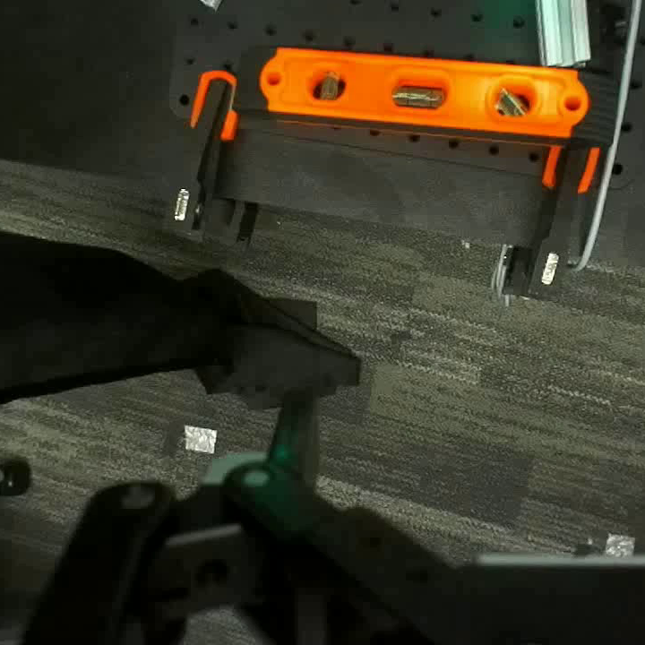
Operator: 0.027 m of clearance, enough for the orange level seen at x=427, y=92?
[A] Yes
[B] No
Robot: [B]
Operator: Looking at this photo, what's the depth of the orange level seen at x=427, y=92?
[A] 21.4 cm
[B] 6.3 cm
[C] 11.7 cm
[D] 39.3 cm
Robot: [D]
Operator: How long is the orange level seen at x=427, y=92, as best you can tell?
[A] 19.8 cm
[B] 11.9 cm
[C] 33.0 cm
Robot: [A]
